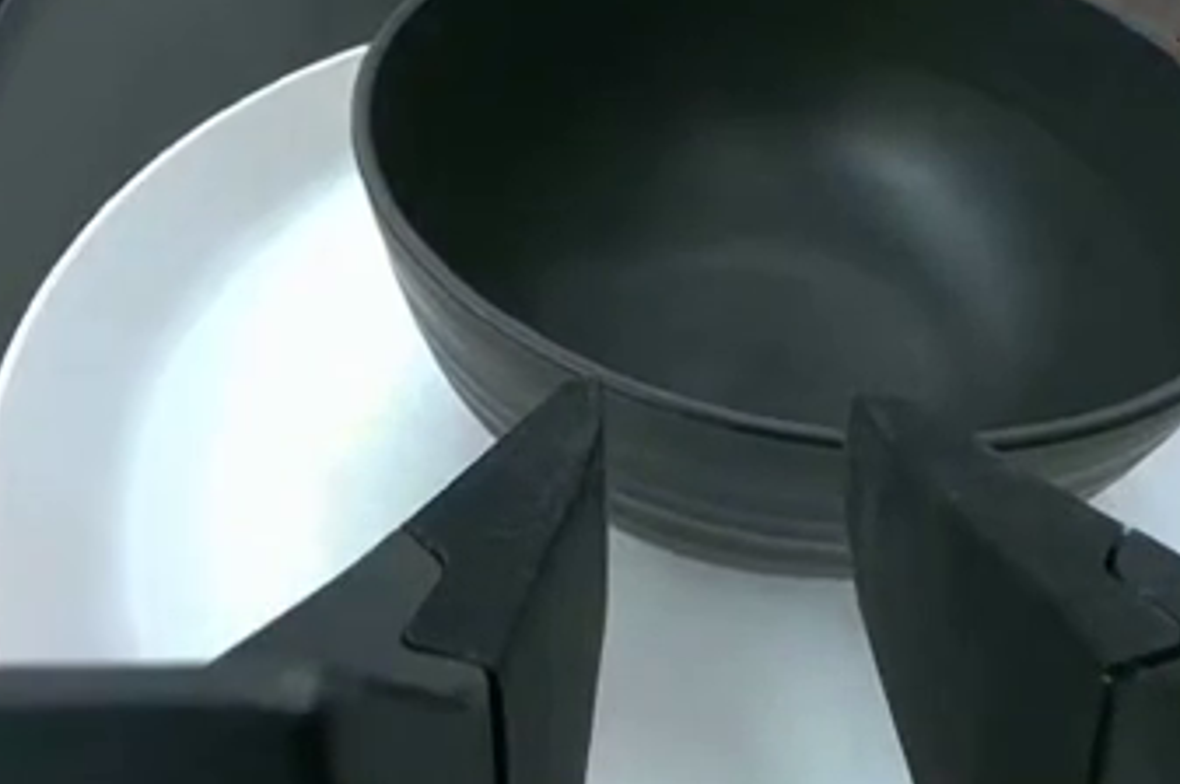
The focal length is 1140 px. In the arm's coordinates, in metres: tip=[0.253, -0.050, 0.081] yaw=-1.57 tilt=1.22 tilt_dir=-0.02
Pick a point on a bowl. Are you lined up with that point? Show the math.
Bowl: pixel (828, 194)
Where the gripper would land if lowered straight down: below the image
Error right in the image ≈ 0.039 m
Error up in the image ≈ 0.131 m
Image right, in the arm's axes = (cos(yaw), sin(yaw)) = (cos(-1.57), sin(-1.57)) = (0.001, -1.000)
Image up, in the arm's axes = (-sin(yaw), cos(yaw)) = (1.000, 0.001)
Move = error right · image right + error up · image up = 0.039 · (0.001, -1.000) + 0.131 · (1.000, 0.001) = (0.131, -0.039) m
Target = tip + move = (0.253, -0.050) + (0.131, -0.039) = (0.384, -0.089) m
Length of the move = √(0.131² + (-0.039)²) = 0.137 m
Lined up (within 0.02 m)? 0.137 ≥ 0.02, so no
